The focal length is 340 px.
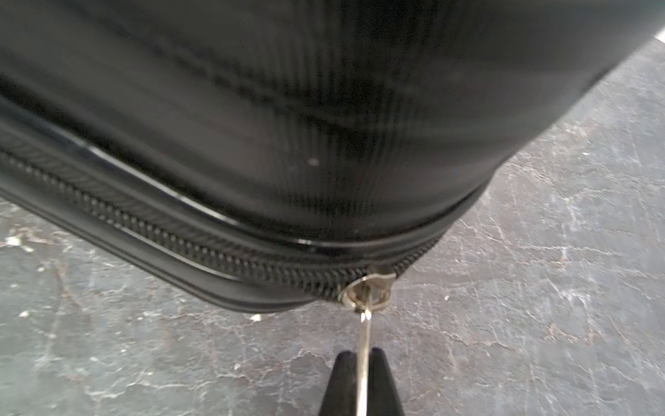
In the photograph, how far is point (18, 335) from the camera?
0.500 feet

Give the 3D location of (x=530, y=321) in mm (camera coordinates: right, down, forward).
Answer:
(128, 68, 211)

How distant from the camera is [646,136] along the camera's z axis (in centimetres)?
33.4

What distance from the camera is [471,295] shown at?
0.21 metres

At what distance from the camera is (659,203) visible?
0.961ft

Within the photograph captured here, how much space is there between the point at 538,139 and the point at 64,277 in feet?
1.11

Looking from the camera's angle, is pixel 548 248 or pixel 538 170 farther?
pixel 538 170

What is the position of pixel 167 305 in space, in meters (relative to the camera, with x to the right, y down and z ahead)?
(-0.076, 0.042, 0.168)

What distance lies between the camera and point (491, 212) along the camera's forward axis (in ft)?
0.78

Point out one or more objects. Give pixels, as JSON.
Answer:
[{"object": "black zipper track", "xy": [177, 229]}, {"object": "small black ribbed hard-shell suitcase", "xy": [302, 51]}]

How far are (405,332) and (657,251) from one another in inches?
9.79

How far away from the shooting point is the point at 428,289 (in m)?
0.20

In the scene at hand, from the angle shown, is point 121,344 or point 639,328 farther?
point 639,328

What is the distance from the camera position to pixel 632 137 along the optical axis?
325mm

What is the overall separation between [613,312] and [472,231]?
0.12 meters

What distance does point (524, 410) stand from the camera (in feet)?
0.62

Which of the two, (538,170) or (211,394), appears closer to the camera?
(211,394)

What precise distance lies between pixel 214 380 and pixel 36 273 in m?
0.09
